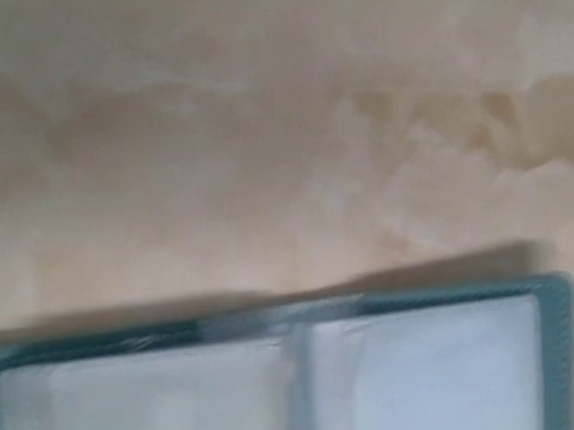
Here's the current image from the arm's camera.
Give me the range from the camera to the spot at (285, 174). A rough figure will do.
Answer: 17 cm
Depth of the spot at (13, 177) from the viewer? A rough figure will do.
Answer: 15 cm
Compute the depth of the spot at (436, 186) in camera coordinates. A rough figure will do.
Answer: 18 cm
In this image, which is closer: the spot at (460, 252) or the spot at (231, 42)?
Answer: The spot at (231, 42)
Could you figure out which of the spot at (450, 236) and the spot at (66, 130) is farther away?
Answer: The spot at (450, 236)
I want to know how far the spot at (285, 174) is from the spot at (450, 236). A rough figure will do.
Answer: 5 cm
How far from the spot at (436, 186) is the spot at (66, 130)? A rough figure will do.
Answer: 9 cm
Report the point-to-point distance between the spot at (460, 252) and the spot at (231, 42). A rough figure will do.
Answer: 8 cm
